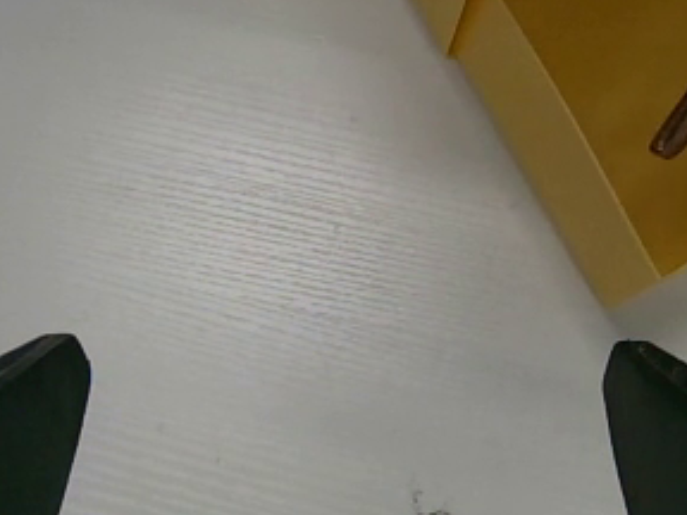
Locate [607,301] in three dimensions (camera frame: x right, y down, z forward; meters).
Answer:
(0.103, 0.017, 0.362)

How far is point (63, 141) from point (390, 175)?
0.134 metres

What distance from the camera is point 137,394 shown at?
1.162 ft

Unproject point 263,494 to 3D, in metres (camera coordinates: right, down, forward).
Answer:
(-0.029, 0.088, 0.346)

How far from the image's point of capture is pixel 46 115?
0.385 m

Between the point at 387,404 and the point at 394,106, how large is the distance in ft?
0.413

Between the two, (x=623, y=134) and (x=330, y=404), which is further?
(x=623, y=134)

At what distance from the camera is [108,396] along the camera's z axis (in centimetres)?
35.3

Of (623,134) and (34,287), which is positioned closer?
(34,287)

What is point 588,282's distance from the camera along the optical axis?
0.377m

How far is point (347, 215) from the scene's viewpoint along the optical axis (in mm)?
380

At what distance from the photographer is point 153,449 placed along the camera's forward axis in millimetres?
349

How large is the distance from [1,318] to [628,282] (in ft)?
0.775

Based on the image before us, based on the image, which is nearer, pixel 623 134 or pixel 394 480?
pixel 394 480

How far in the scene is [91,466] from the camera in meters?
0.346

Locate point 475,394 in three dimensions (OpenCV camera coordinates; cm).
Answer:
(5.2, 5.3, 36.1)

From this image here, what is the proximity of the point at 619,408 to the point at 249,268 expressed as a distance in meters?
0.243

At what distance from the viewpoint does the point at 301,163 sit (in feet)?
1.265

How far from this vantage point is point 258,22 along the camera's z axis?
0.403 meters

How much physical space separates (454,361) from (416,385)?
1.8cm

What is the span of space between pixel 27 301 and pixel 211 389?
0.259 feet
